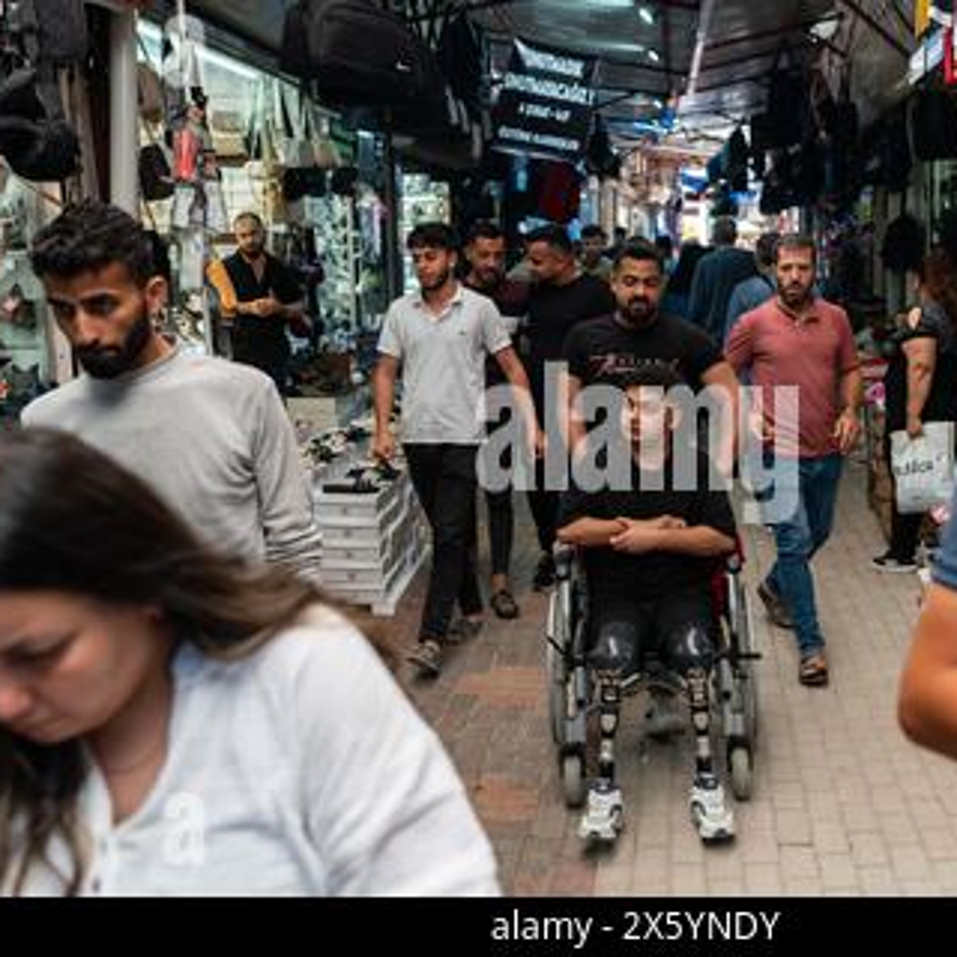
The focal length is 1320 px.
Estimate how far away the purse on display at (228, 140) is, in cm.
784.2
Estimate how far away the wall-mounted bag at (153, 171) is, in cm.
549.6
